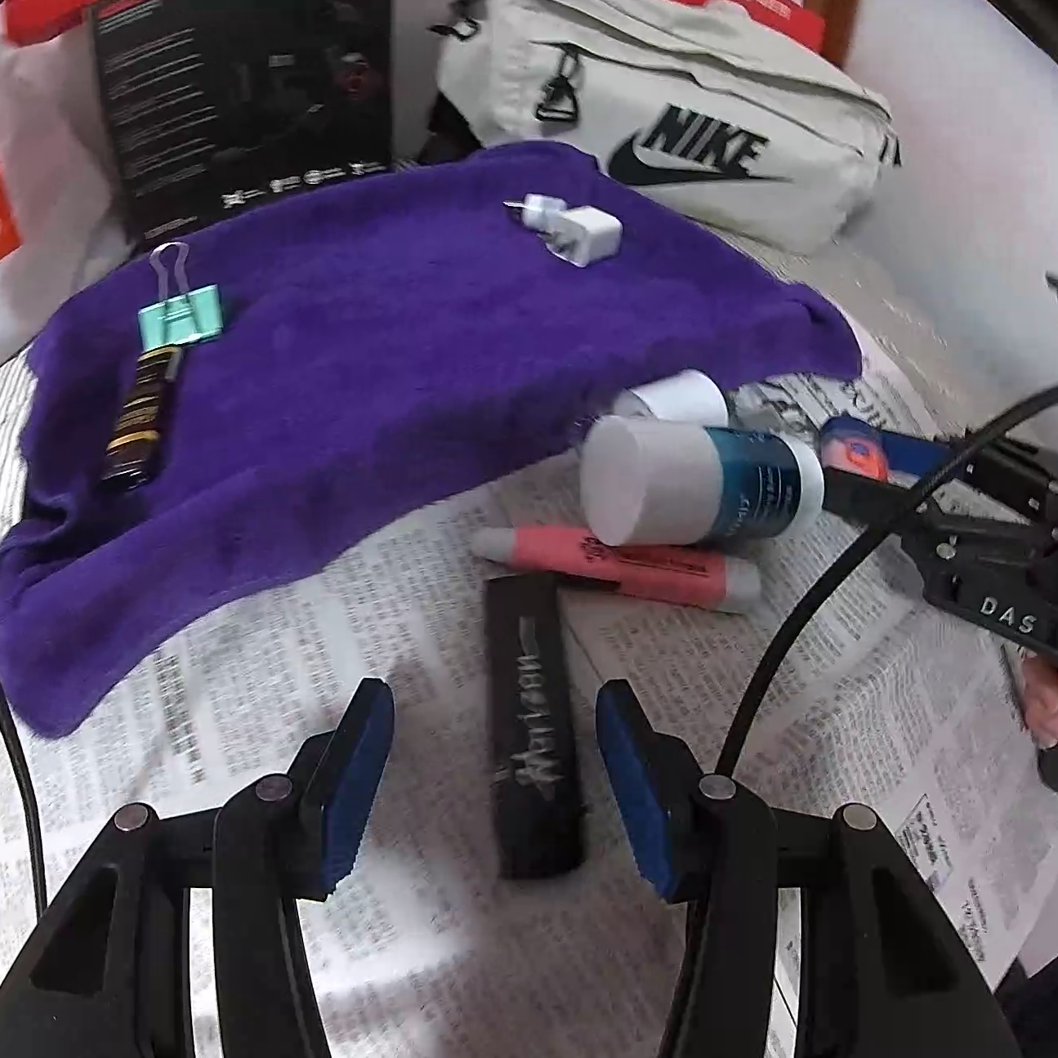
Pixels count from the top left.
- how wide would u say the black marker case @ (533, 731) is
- 2.1 centimetres
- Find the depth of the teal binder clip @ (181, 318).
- 18.1 centimetres
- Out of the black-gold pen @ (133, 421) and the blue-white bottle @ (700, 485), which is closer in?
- the blue-white bottle
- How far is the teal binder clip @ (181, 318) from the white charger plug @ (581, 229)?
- 20.1 centimetres
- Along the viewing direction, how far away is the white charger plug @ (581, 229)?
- 21.3 centimetres
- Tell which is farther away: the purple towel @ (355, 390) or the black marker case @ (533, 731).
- the purple towel
